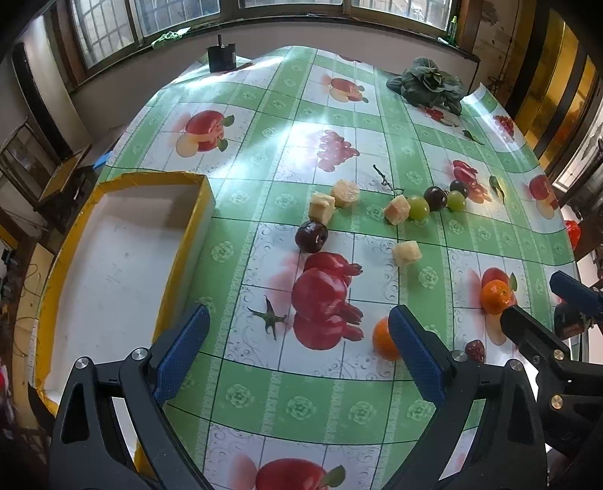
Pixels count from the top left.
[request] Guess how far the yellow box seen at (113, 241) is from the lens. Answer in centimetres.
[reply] 21.4cm.
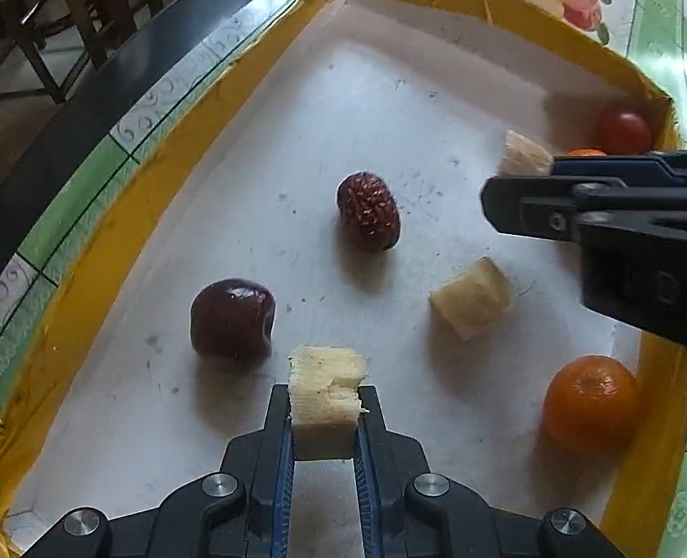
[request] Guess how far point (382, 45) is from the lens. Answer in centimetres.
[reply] 20.7cm.
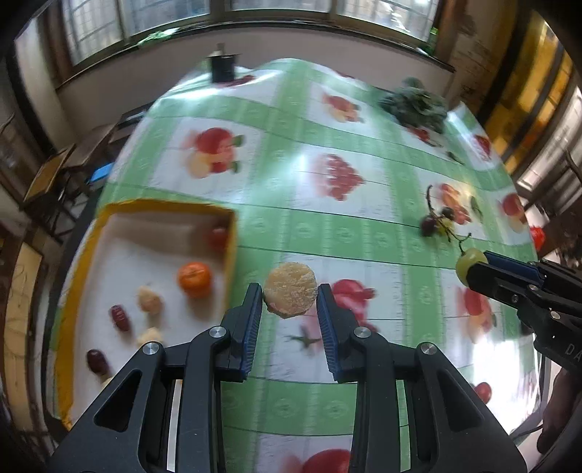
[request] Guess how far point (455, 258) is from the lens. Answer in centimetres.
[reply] 25.5cm.
